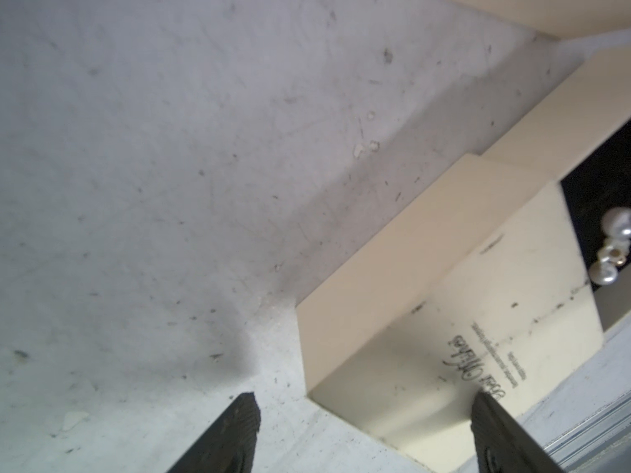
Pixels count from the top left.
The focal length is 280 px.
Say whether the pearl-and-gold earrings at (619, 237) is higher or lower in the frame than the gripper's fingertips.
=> higher
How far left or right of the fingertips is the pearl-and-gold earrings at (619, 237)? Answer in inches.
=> 3.2 right
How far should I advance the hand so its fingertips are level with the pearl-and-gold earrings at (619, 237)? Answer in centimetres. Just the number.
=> 1.5
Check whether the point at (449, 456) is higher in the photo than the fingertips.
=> no
